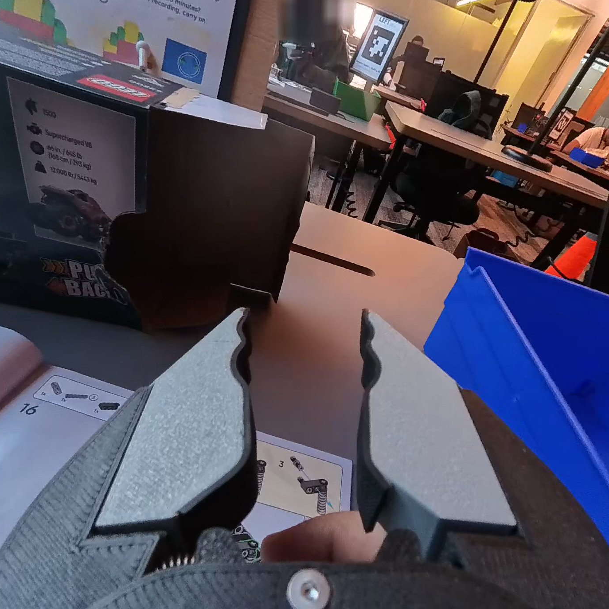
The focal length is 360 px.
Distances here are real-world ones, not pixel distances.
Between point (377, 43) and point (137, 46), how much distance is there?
7.626 feet

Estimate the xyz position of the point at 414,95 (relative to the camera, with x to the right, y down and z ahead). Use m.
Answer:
(1.180, -2.186, 4.118)

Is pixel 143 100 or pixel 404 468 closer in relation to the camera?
pixel 404 468

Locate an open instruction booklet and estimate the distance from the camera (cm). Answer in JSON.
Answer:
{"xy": [20, 474], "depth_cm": 15.9}

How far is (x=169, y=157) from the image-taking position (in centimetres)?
20.4

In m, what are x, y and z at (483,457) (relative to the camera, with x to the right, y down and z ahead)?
(0.038, 0.033, 0.071)

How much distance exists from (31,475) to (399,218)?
9.978 ft

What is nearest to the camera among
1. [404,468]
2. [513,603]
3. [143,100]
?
[513,603]

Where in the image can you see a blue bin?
[595,427]

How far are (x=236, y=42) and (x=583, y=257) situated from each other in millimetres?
3148

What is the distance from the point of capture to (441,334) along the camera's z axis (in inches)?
12.32

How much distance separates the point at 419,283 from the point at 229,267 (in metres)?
0.264

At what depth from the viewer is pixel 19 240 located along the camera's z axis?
21.6cm

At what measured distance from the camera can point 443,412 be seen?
83 mm

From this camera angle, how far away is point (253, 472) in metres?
0.074

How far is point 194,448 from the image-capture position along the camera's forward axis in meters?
0.073

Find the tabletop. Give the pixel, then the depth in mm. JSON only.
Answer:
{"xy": [342, 285], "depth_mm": 403}

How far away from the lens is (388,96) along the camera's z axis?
3.581m

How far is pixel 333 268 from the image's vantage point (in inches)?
16.86
